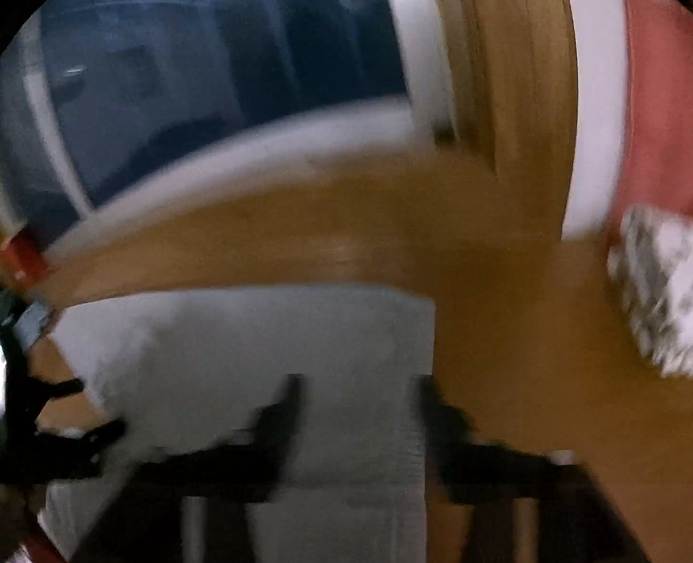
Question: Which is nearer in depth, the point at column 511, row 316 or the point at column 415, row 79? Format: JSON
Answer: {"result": "point at column 511, row 316"}

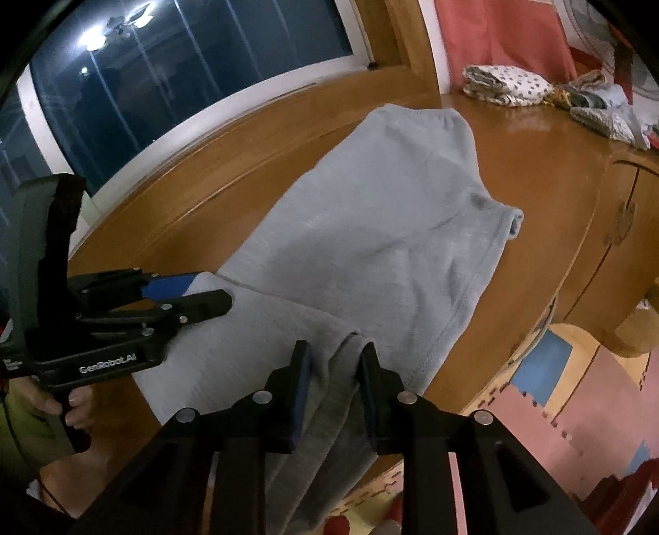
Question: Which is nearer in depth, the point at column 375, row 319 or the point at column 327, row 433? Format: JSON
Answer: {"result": "point at column 327, row 433"}

